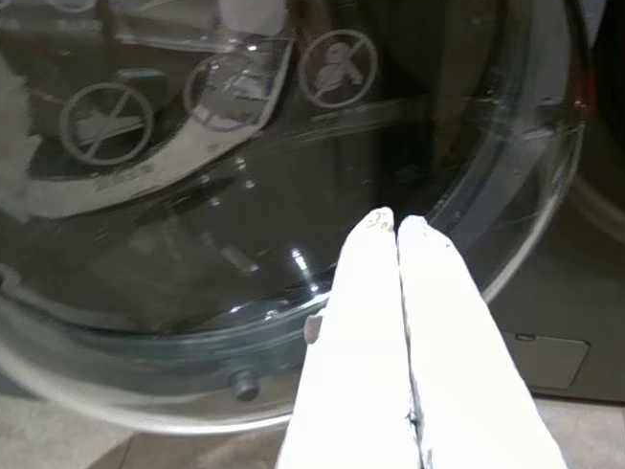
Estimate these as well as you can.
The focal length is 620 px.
distant one of pixel column 547, row 338, pixel column 603, row 236: pixel column 547, row 338
distance between pixel column 125, row 456 and pixel column 603, row 236: 67 cm
depth of pixel column 619, row 249: 63 cm
measured distance pixel column 547, row 338 to pixel column 582, row 425: 16 cm
measured distance pixel column 619, row 249 to pixel column 99, row 433: 72 cm
